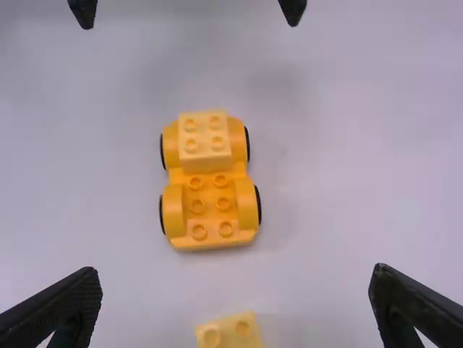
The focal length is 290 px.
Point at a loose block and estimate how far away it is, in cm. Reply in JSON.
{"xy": [229, 332], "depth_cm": 14.5}
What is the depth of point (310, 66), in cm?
26.8
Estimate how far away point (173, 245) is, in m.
0.17
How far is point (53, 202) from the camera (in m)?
0.20
